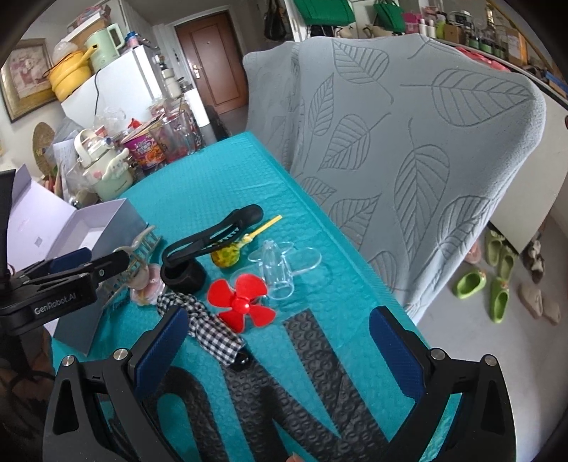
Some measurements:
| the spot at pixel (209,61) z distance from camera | 256.7 cm |
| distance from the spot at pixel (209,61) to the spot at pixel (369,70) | 380.4 cm |
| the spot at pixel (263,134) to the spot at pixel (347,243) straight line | 66.7 cm |
